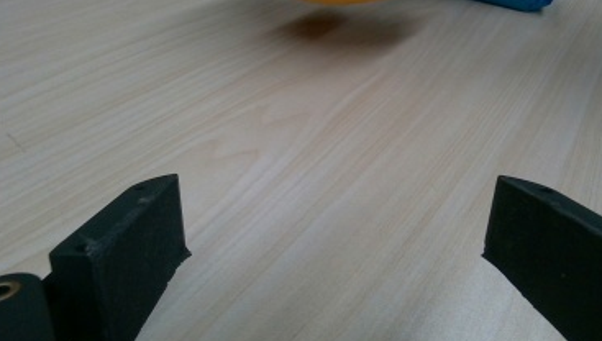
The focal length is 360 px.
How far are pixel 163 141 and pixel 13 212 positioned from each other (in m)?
0.070

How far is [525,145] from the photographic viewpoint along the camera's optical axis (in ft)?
0.674

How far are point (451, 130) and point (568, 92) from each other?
4.26 inches

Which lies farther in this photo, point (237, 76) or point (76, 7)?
point (76, 7)

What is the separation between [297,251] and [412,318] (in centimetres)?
5.2

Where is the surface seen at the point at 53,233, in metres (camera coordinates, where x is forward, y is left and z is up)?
(0.148, 0.103, -0.026)

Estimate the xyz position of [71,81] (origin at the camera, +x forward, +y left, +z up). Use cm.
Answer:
(21.3, 13.8, 5.4)

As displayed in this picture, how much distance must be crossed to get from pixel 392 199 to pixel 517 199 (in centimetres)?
9.7

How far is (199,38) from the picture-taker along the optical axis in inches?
10.03

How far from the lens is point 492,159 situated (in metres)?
0.195

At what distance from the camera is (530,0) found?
318 millimetres

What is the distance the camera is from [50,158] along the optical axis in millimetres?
174

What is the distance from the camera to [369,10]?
0.305 m

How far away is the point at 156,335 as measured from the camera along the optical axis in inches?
4.93

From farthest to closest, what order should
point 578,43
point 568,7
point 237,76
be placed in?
point 568,7 → point 578,43 → point 237,76

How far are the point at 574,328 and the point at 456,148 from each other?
14.5cm

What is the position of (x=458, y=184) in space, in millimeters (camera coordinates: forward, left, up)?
(181, -81, -7)

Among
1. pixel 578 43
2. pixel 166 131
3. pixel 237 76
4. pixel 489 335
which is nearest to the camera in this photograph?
pixel 489 335

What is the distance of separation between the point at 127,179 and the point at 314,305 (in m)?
0.105

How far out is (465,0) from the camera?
33.4cm

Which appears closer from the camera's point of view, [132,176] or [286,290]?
[286,290]

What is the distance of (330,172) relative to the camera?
0.591 ft
